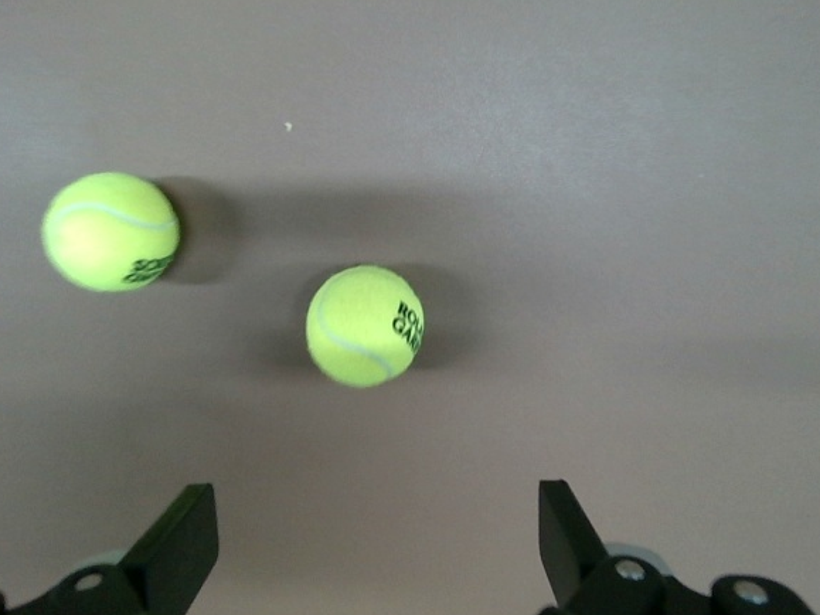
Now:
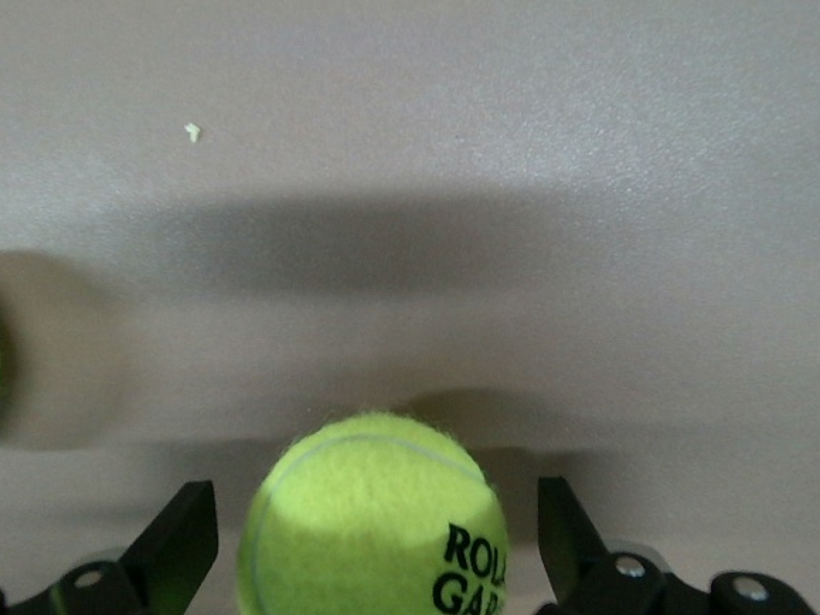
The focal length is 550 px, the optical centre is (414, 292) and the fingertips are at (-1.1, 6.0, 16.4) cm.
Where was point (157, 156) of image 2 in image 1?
[268, 137]
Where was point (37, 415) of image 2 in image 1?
[190, 265]
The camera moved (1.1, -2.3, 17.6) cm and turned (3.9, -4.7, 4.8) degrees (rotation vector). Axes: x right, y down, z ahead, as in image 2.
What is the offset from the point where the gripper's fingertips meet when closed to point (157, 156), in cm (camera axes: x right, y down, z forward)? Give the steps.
In image 1: (268, 137)
Lens distortion: small
Without the rotation = (268, 137) rotated by (-3.9, 4.7, -4.8) degrees = (307, 190)
Disparity in x = 307 − 157 = 150 px
Pixels from centre = 307 − 414 = -107 px
Depth = (focal length × move right − pixels from centre × move ahead) ÷ disparity = (550 × 1.1 − (-107) × 17.6) ÷ 150 = (605 − (-1883.2)) ÷ 150 = 2488.2 ÷ 150 = 16.6 cm
Right of the camera = (x − centre x) × depth ÷ focal length = (157 − 414) × 16.6 ÷ 550 = -7.8 cm
Down from the camera = (y − centre y) × depth ÷ focal length = (156 − 292) × 16.6 ÷ 550 = -4.1 cm
Offset = (right, down, depth) − fingertips = (-7.8, -4.1, 16.6) − (-1.1, 6.0, 16.4) = (-6.7, -10.1, 0.2) cm
If I closed now, would that point be between the fingertips? no
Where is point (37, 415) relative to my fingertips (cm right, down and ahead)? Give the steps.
In image 1: (190, 265)
Lens distortion: small
Without the rotation = (190, 265) rotated by (-3.9, 4.7, -4.8) degrees = (241, 319)
Disparity in x = 241 − 37 = 204 px
Pixels from centre = 241 − 414 = -173 px
Depth = (focal length × move right − pixels from centre × move ahead) ÷ disparity = (550 × 1.1 − (-173) × 17.6) ÷ 204 = (605 − (-3044.8)) ÷ 204 = 3649.8 ÷ 204 = 17.9 cm
Right of the camera = (x − centre x) × depth ÷ focal length = (37 − 414) × 17.9 ÷ 550 = -12.3 cm
Down from the camera = (y − centre y) × depth ÷ focal length = (415 − 292) × 17.9 ÷ 550 = 4.0 cm
Offset = (right, down, depth) − fingertips = (-12.3, 4.0, 17.9) − (-1.1, 6.0, 16.4) = (-11.2, -2.0, 1.5) cm
If I closed now, would that point be between the fingertips? no
